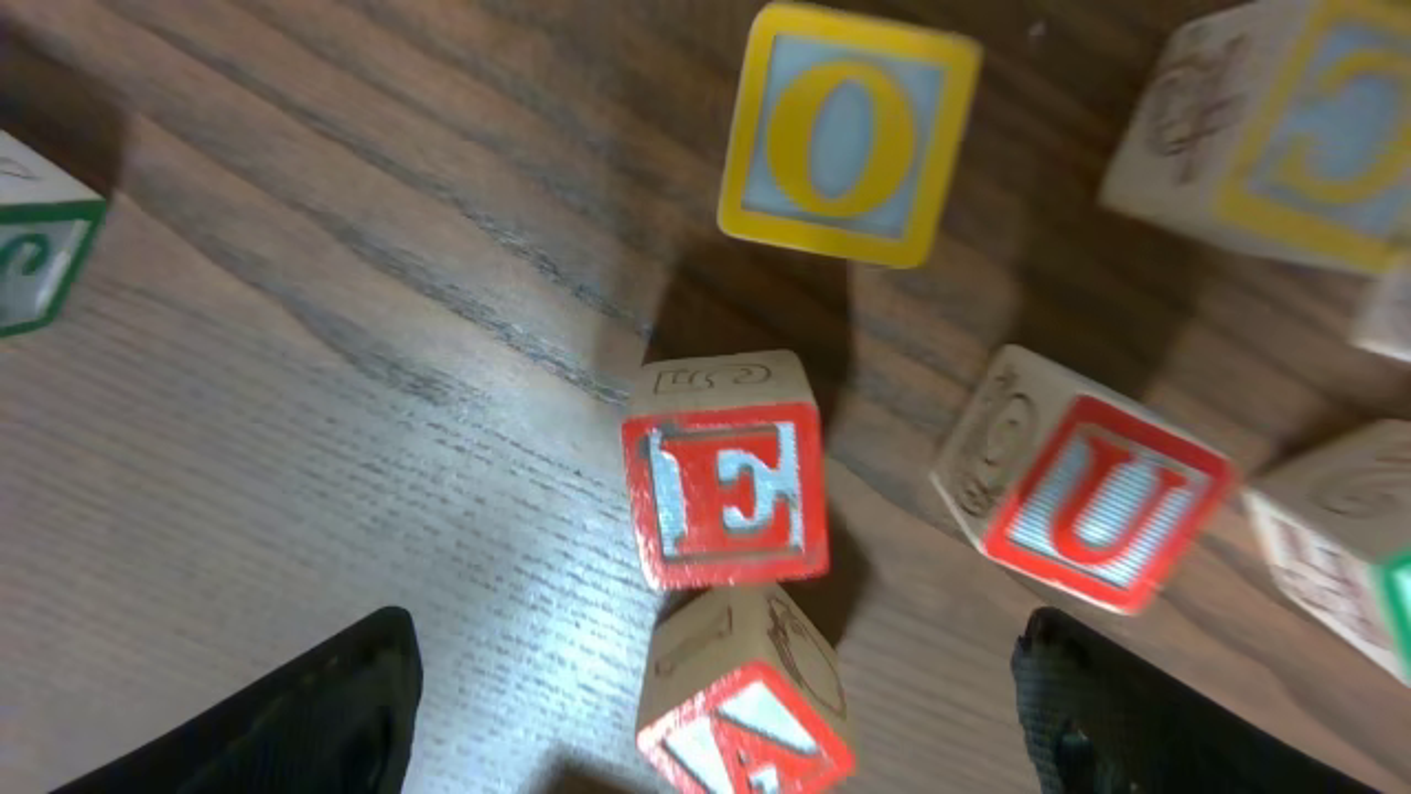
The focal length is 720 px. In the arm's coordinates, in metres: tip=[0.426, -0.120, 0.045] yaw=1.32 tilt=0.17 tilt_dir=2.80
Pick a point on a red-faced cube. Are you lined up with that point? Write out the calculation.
Red-faced cube: at (722, 440)
Where the gripper would land: (703, 570)
Gap right in the image ≈ 0.003 m
Gap up in the image ≈ 0.022 m
Image right, in the arm's axes = (cos(yaw), sin(yaw)) = (cos(1.32), sin(1.32)) = (0.248, 0.969)
Image up, in the arm's axes = (-sin(yaw), cos(yaw)) = (-0.969, 0.248)
Move = gap right * image right + gap up * image up = 0.003 * (0.248, 0.969) + 0.022 * (-0.969, 0.248) = (-0.021, 0.008) m
Goal = tip + move = (0.426, -0.120) + (-0.021, 0.008) = (0.405, -0.112) m
Length of the move = sqrt((-0.021)^2 + 0.008^2) = 0.022 m
Lined up (within 0.02 m)? 0.022 >= 0.02, so no
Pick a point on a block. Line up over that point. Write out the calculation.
Block: at (854, 80)
Where the gripper would land: (703, 570)
Gap right in the image ≈ 0.018 m
Gap up in the image ≈ 0.073 m
Image right, in the arm's axes = (cos(yaw), sin(yaw)) = (cos(1.32), sin(1.32)) = (0.248, 0.969)
Image up, in the arm's axes = (-sin(yaw), cos(yaw)) = (-0.969, 0.248)
Move = gap right * image right + gap up * image up = 0.018 * (0.248, 0.969) + 0.073 * (-0.969, 0.248) = (-0.066, 0.036) m
Goal = tip + move = (0.426, -0.120) + (-0.066, 0.036) = (0.360, -0.084) m
Length of the move = sqrt((-0.066)^2 + 0.036^2) = 0.075 m
Already lined up (within 0.02 m)? 0.075 >= 0.02, so no
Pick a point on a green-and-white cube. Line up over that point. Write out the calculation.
Green-and-white cube: at (51, 208)
Where the gripper would land: (703, 570)
Gap right in the image ≈ -0.109 m
Gap up in the image ≈ 0.055 m
Image right, in the arm's axes = (cos(yaw), sin(yaw)) = (cos(1.32), sin(1.32)) = (0.248, 0.969)
Image up, in the arm's axes = (-sin(yaw), cos(yaw)) = (-0.969, 0.248)
Move = gap right * image right + gap up * image up = -0.109 * (0.248, 0.969) + 0.055 * (-0.969, 0.248) = (-0.080, -0.092) m
Goal = tip + move = (0.426, -0.120) + (-0.080, -0.092) = (0.346, -0.212) m
Length of the move = sqrt((-0.080)^2 + (-0.092)^2) = 0.122 m
Already lined up (within 0.02 m)? 0.122 >= 0.02, so no
